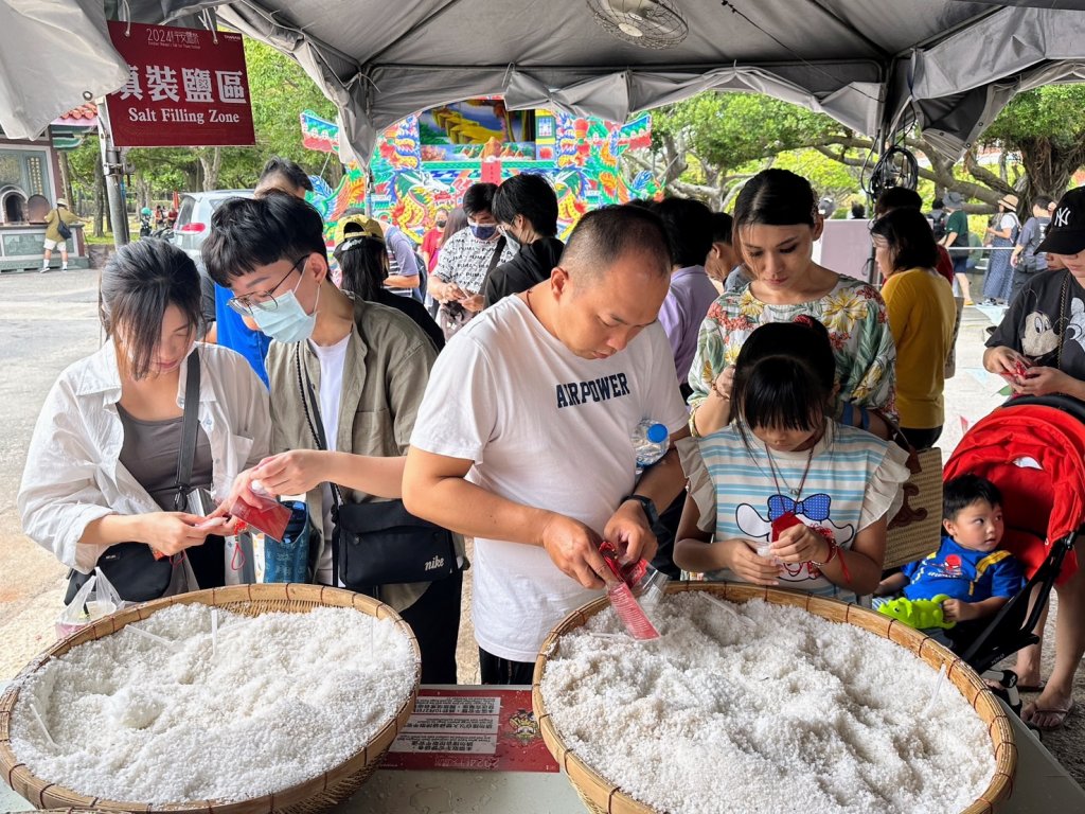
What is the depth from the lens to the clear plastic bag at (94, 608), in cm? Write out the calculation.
Edge pixels: (56, 634), (114, 588)
Actual span across the line of sight ≈ 14.3 cm
Apparent span = √((114 − 56)² + (634 − 588)²) = 74 px
Focal length ≈ 790 px
Distance = focal length × actual span / apparent span = 790 × 14.3 / 74 = 152.7 cm
